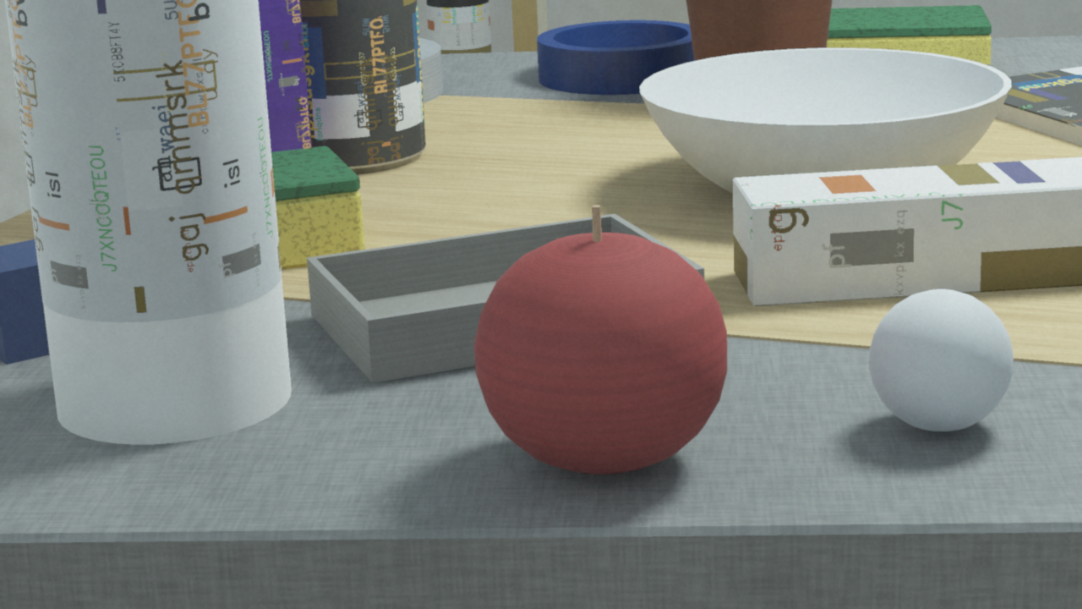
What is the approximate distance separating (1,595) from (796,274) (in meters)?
0.303

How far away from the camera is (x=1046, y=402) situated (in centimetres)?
62.1

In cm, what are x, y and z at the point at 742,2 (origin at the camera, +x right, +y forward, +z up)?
(9.9, 98.2, 14.8)

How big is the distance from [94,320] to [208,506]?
0.077 meters

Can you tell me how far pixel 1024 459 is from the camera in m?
0.579

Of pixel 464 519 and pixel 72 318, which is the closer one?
pixel 464 519

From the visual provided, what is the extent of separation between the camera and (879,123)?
78.1 centimetres

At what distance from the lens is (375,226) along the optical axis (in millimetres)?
845

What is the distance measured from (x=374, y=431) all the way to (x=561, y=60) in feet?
1.646

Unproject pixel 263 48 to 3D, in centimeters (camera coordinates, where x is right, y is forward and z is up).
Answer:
(-11.8, 84.9, 10.9)

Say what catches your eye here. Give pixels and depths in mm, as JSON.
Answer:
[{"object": "sponge", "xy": [915, 30], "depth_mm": 1103}]

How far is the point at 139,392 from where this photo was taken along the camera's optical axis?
0.614m

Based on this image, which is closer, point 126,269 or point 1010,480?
point 1010,480

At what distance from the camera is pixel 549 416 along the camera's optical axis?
1.811 feet

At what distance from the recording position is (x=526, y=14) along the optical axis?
383.0cm

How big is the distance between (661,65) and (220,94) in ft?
1.679

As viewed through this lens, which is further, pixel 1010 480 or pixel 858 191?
pixel 858 191

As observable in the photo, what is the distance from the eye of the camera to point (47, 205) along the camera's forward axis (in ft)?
1.992
